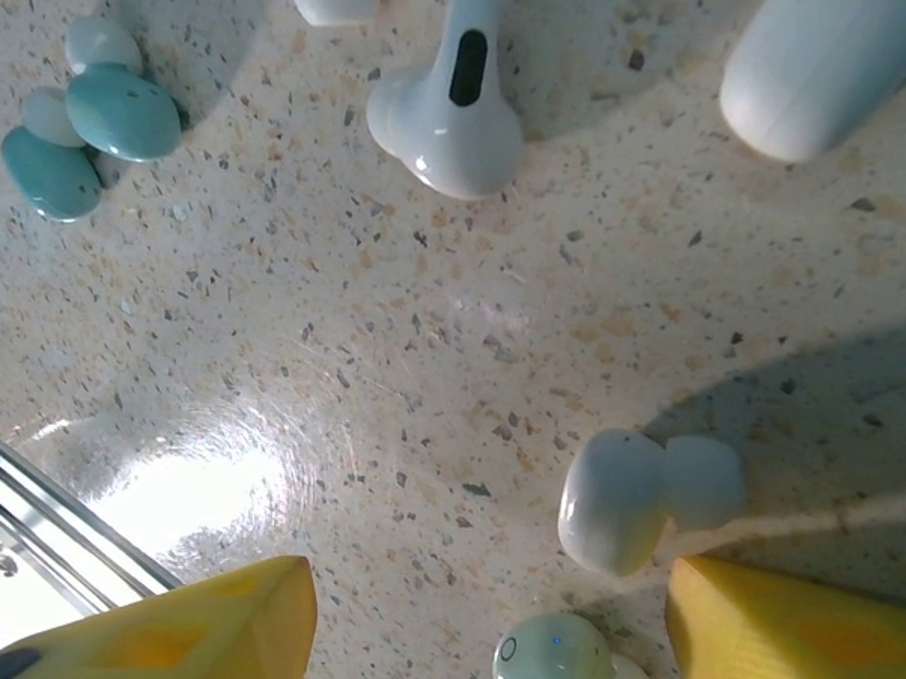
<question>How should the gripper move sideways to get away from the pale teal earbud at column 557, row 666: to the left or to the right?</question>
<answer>Left.</answer>
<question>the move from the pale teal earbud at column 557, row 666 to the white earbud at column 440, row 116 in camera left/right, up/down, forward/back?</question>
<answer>Left 17 mm; up 78 mm; back 29 mm.</answer>
